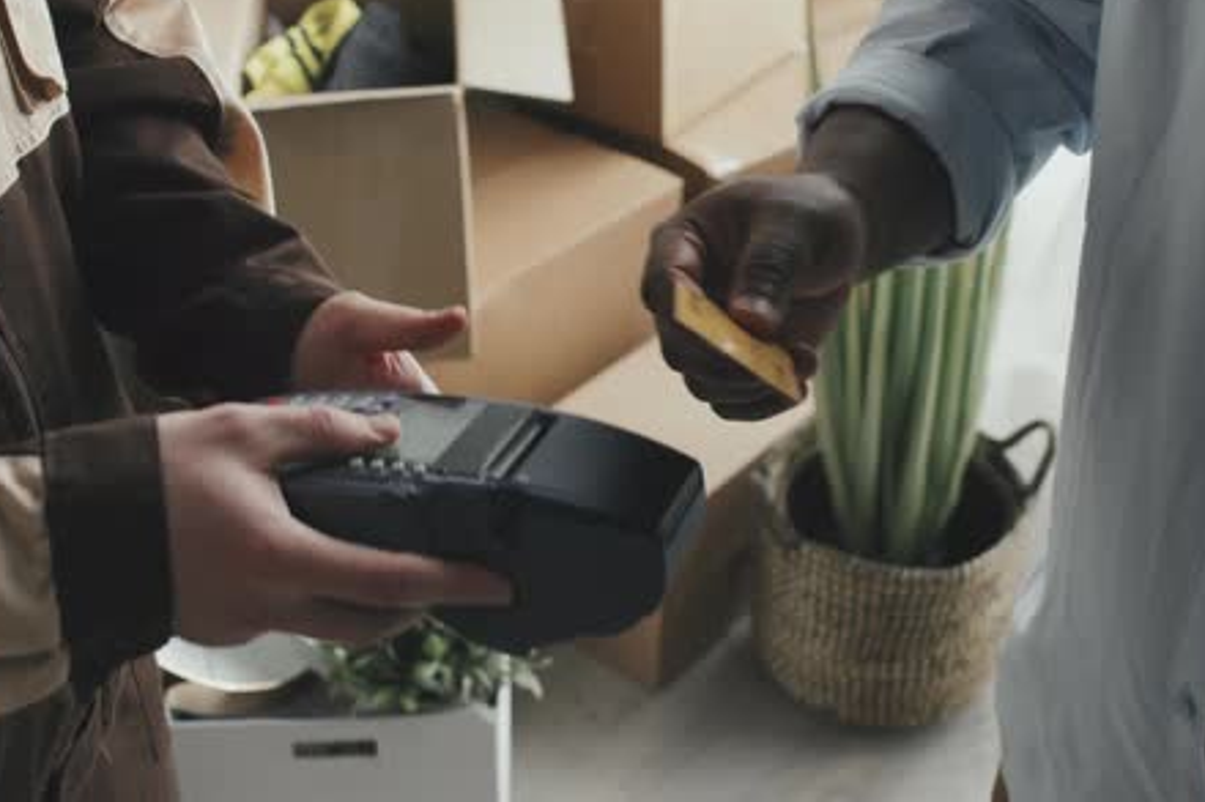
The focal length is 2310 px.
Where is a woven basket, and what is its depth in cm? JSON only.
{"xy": [894, 609], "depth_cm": 202.5}
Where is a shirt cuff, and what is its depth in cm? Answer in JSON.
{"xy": [108, 543], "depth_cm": 111.7}
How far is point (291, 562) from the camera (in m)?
1.133
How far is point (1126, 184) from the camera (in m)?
1.313
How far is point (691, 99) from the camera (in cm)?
221.7
